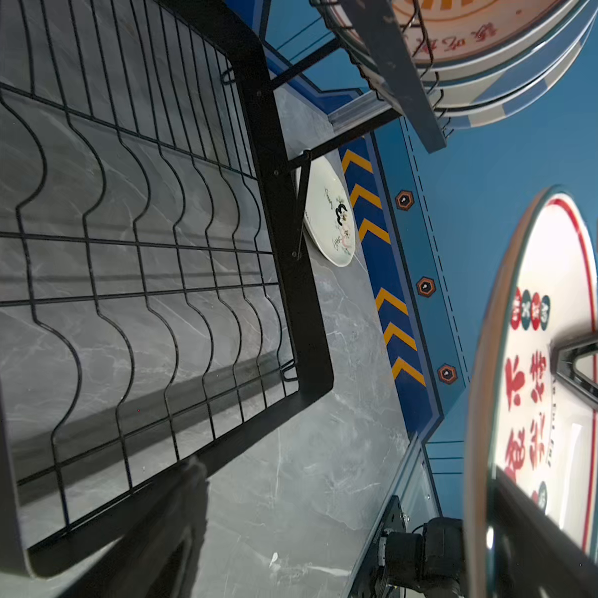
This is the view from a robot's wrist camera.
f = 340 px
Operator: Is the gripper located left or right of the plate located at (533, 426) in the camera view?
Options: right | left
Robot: left
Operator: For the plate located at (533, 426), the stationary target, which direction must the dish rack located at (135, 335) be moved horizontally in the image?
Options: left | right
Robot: right
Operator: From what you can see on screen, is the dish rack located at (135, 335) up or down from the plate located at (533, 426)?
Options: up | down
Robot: up
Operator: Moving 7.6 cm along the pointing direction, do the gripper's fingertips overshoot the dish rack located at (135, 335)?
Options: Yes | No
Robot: No
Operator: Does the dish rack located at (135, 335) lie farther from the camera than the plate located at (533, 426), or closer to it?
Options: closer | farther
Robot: farther
